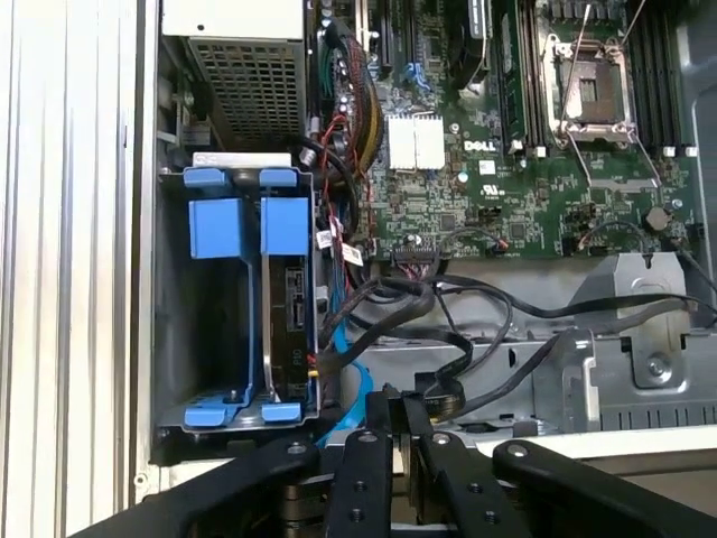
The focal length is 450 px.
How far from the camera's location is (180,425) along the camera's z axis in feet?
0.61

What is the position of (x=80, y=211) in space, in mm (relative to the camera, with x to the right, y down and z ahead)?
(-211, -48, 335)

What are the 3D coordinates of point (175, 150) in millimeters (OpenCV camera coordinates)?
(-88, -60, 213)

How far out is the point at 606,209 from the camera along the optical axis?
373mm

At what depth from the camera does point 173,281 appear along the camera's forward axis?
0.22m

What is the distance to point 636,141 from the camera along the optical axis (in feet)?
1.21

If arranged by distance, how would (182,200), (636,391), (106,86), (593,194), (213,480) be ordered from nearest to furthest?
(213,480), (182,200), (636,391), (106,86), (593,194)

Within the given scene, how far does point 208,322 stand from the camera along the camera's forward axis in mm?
283

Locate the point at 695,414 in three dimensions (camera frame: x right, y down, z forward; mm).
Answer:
(211, 87, 274)

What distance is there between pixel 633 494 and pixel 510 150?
0.31 metres

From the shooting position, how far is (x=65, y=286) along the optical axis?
32.7cm

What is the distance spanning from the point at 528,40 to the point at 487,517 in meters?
0.40

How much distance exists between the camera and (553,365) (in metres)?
0.24

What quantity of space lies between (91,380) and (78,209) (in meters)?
0.13

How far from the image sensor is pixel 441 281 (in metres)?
0.34

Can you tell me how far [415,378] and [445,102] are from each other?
229 mm

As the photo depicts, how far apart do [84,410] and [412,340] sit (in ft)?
0.80

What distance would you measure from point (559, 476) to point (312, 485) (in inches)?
2.10

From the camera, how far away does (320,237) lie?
280 millimetres

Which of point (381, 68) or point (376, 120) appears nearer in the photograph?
point (376, 120)

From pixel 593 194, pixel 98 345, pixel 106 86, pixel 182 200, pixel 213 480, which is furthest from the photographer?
pixel 593 194

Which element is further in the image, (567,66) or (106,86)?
(567,66)

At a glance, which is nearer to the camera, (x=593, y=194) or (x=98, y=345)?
(x=98, y=345)
